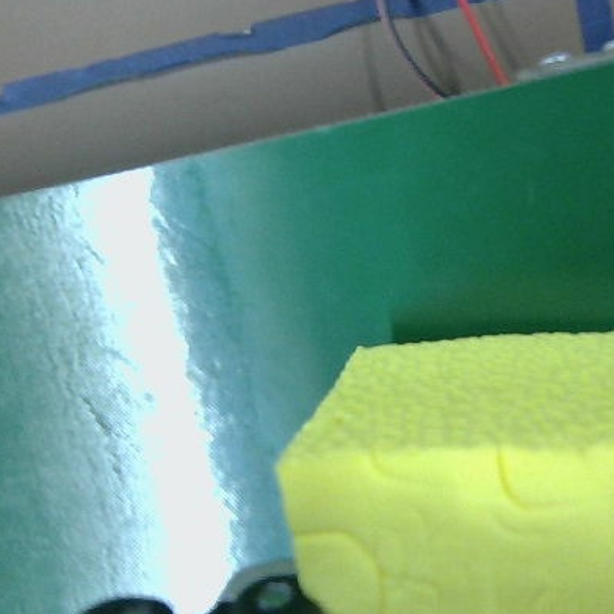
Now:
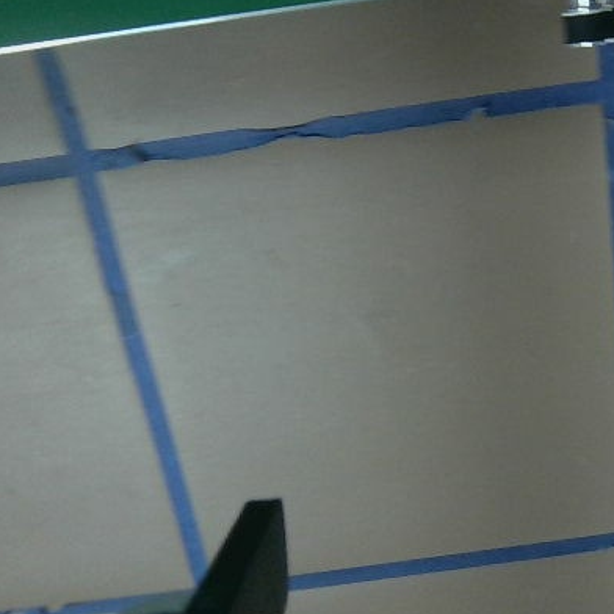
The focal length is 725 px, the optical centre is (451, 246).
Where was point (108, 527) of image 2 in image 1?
out of view
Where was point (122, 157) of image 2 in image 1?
out of view
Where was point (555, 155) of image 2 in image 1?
out of view
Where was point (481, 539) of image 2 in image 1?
out of view
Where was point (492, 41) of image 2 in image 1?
out of view
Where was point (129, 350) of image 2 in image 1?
out of view
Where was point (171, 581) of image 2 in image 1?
out of view
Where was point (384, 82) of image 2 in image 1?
out of view
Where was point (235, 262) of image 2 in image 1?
out of view
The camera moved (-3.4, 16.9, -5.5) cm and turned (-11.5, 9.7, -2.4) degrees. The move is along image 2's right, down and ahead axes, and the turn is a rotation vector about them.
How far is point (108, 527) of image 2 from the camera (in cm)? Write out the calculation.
In image 1: out of view, so can't triangulate
Depth ≈ 38.1 cm
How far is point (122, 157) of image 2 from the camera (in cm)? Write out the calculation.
In image 1: out of view, so can't triangulate
Depth ≈ 32.5 cm
